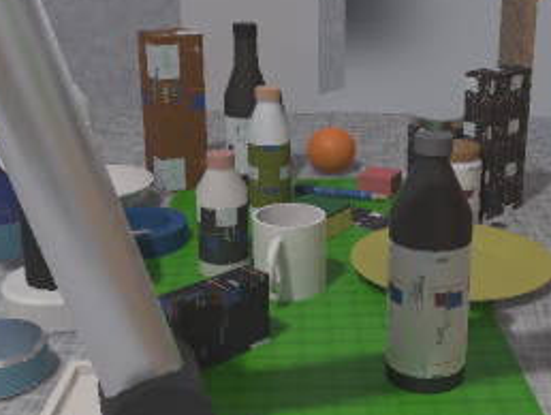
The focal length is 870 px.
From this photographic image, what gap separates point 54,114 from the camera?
1.446ft

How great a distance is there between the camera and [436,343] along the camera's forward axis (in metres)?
0.68

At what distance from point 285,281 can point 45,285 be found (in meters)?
0.22

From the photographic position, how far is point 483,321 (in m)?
0.82

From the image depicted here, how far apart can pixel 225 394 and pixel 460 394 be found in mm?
190

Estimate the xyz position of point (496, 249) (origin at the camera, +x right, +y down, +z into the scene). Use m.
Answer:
(0.250, 0.048, 0.968)

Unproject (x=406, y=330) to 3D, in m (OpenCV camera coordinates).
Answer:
(0.105, 0.098, 0.688)

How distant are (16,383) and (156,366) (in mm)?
260

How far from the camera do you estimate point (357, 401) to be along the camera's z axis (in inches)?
27.31

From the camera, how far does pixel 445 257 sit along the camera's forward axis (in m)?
0.66

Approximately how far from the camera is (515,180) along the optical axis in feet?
3.60

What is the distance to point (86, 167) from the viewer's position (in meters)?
0.46

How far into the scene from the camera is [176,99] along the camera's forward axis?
3.834 feet

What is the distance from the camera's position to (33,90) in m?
0.43

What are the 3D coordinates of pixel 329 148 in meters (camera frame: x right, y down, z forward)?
(0.079, -0.084, 1.241)
